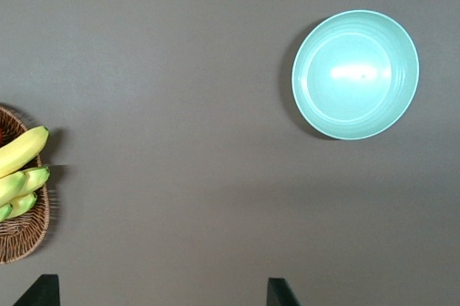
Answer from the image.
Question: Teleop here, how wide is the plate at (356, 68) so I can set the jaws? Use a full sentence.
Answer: The plate at (356, 68) is roughly 19.4 centimeters across.

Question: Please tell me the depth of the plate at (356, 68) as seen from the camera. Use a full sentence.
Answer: The distance between the lens and the plate at (356, 68) is 56.5 centimeters.

